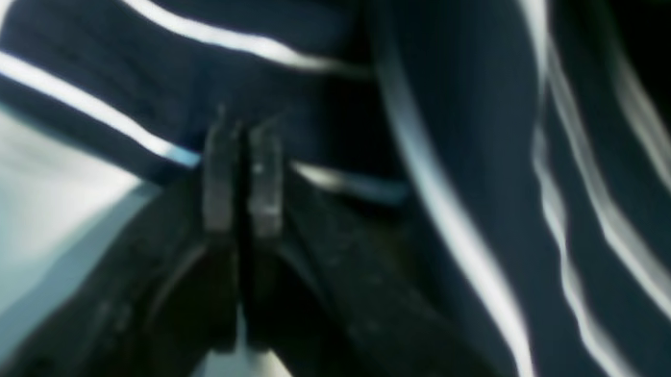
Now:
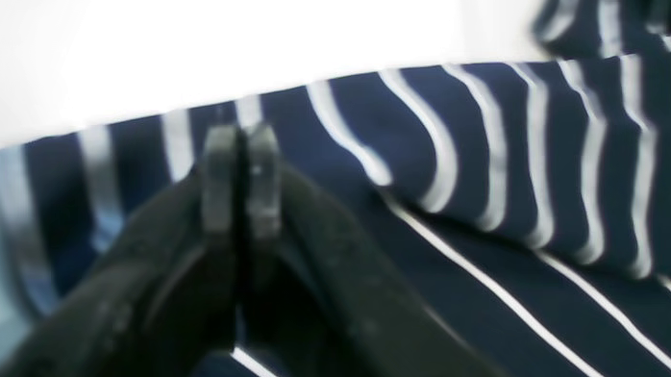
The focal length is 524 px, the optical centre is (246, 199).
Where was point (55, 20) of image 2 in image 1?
out of view
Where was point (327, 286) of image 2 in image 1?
on the gripper
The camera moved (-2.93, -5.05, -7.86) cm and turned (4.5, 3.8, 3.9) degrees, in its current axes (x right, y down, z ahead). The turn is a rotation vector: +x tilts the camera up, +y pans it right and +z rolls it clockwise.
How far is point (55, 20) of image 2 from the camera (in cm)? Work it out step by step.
In image 1: out of view, so can't triangulate
Estimated depth ≈ 18.2 cm
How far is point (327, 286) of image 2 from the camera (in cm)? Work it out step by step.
In image 1: it moves with the camera, so can't triangulate
Estimated depth ≈ 7.3 cm
